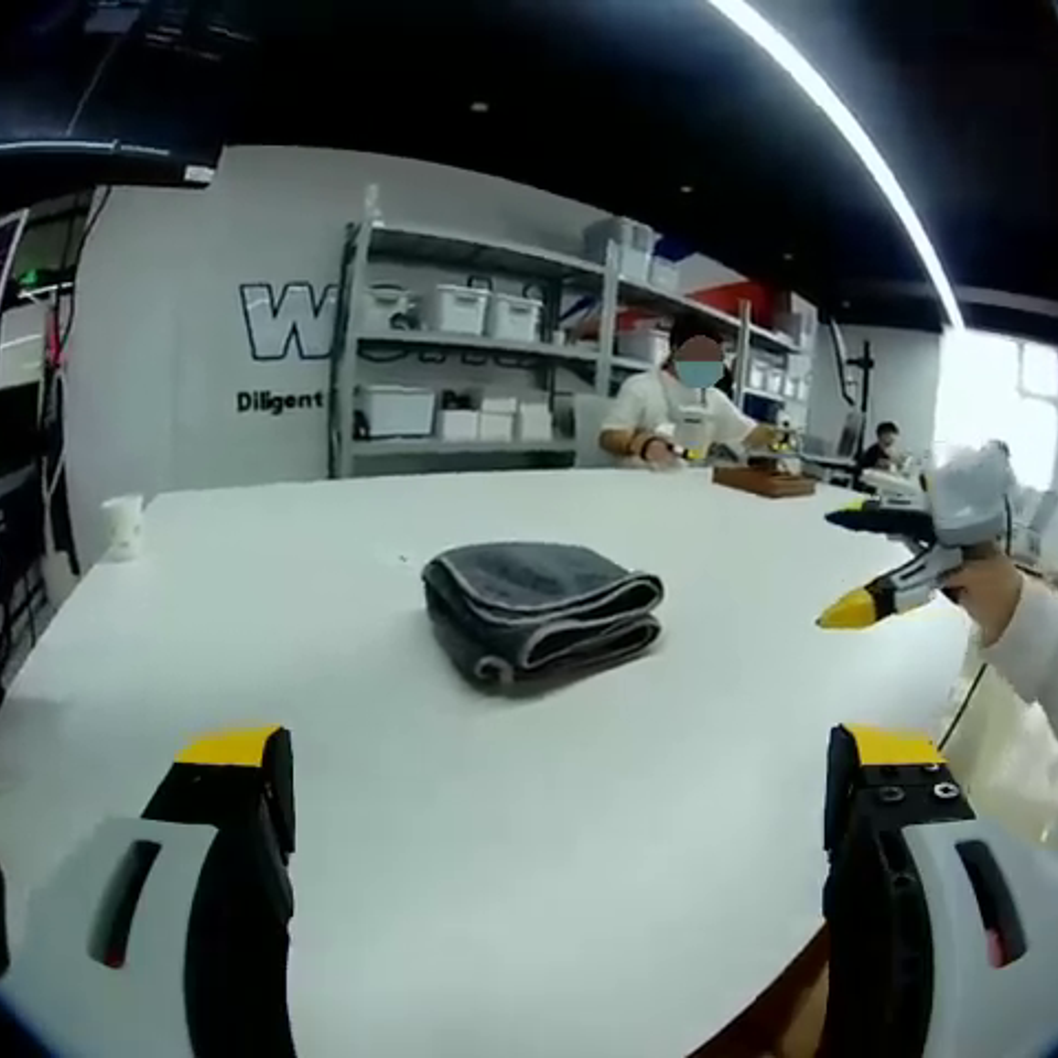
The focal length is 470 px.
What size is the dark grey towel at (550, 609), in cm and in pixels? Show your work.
True span ≈ 21.1 cm
Edges: (432, 620), (660, 599)
Span in pixels = √((660 − 432)² + (620 − 599)²) = 229 px
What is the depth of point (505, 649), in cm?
34.3
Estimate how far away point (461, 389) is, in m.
2.925
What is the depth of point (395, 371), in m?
2.628
